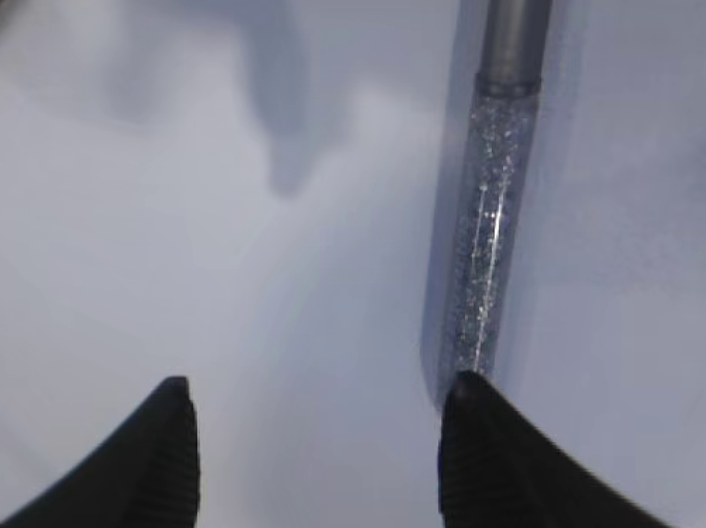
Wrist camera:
left-right and up-down from the tool axis to the silver glitter glue pen near x=503, y=117 = 4.1 cm to the right / 3.8 cm up
the silver glitter glue pen near x=503, y=117 z distance from camera = 14.7 cm
